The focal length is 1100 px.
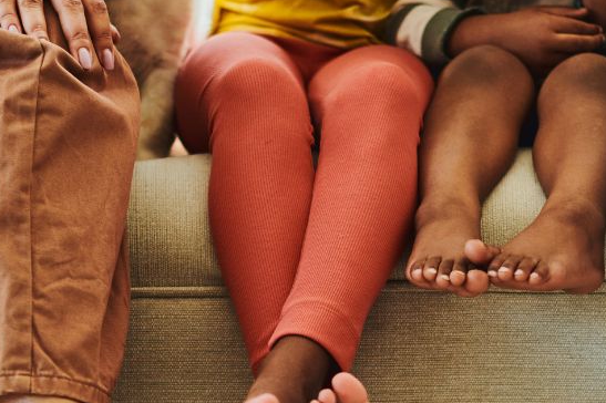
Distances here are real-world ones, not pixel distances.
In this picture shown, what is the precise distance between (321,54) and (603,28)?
332 millimetres

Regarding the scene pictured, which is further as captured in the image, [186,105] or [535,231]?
[186,105]

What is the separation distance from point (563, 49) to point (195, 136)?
43cm

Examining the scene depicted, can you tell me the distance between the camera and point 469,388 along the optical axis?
3.37 ft

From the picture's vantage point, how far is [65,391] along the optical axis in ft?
2.67

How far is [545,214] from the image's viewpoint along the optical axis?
0.99 metres

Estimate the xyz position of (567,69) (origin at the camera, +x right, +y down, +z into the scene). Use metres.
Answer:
(0.28, -0.14, 1.17)

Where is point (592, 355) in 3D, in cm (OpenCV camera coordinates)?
(27, 15, 101)

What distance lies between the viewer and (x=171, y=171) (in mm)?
1125

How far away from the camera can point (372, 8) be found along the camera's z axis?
53.9 inches

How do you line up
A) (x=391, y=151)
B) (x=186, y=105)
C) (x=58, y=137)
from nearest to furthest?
1. (x=58, y=137)
2. (x=391, y=151)
3. (x=186, y=105)

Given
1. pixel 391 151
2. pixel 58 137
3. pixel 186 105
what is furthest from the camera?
pixel 186 105

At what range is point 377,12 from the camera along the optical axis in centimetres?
137

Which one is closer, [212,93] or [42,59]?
[42,59]

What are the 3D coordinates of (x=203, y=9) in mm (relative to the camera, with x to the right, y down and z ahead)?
(-124, -241, 1434)

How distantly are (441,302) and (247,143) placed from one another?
9.6 inches

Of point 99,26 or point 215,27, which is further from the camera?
point 215,27

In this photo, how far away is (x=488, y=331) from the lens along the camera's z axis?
1.02 m

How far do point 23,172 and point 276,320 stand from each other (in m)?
0.25

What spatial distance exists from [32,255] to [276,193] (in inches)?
10.9

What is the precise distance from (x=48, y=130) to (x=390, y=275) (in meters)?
0.34

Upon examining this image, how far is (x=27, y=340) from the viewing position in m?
0.81

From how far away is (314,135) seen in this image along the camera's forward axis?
1.17 metres
